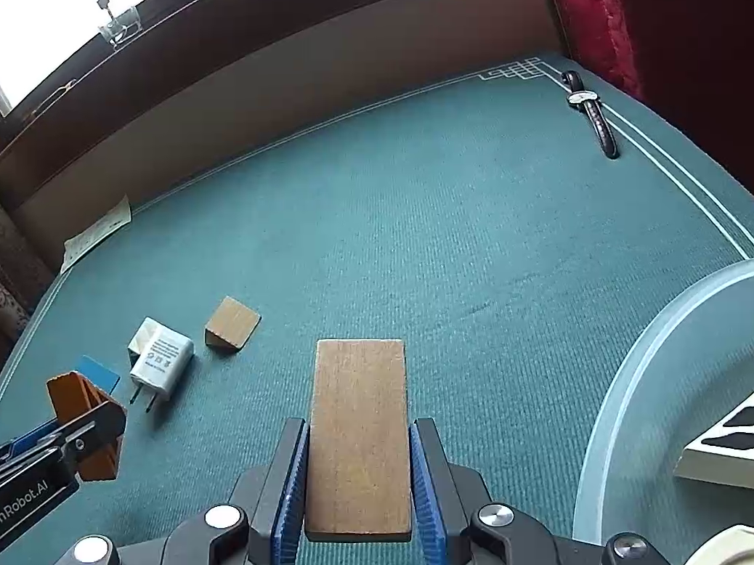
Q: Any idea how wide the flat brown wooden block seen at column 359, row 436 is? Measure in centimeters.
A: 2.6 cm.
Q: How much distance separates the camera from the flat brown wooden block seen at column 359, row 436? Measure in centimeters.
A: 11.4 cm.
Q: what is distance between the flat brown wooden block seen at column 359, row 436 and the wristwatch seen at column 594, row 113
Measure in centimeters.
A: 32.4 cm.
